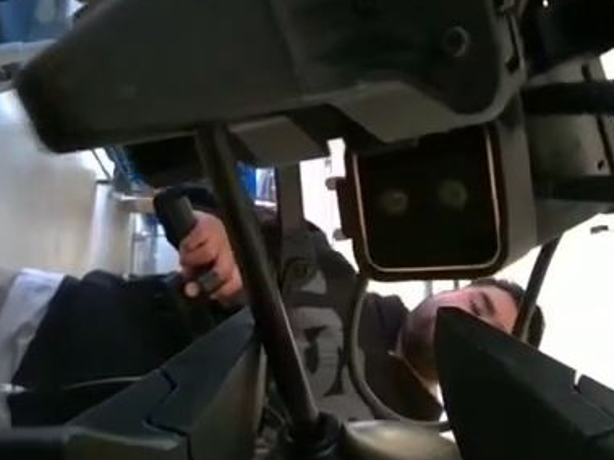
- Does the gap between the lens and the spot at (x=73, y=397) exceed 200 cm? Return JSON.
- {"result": false}
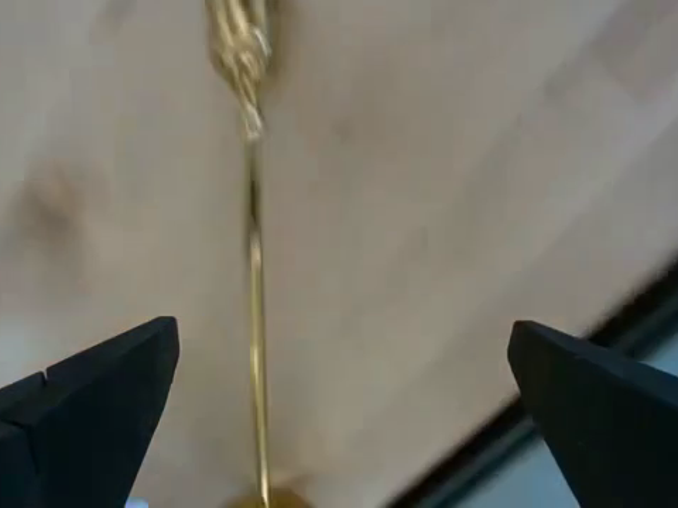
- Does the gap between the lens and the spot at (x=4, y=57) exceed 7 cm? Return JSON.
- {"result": true}
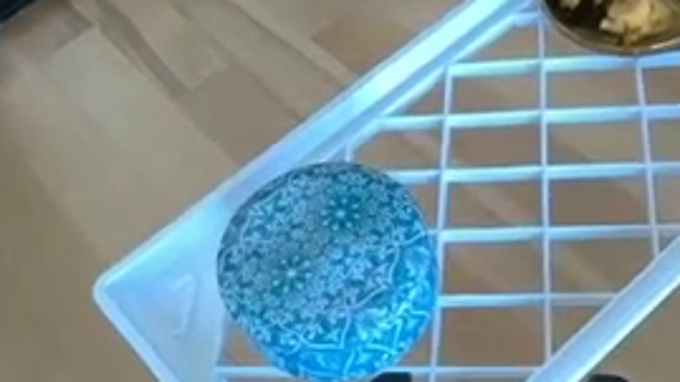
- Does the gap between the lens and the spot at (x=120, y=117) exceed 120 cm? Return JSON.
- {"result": false}
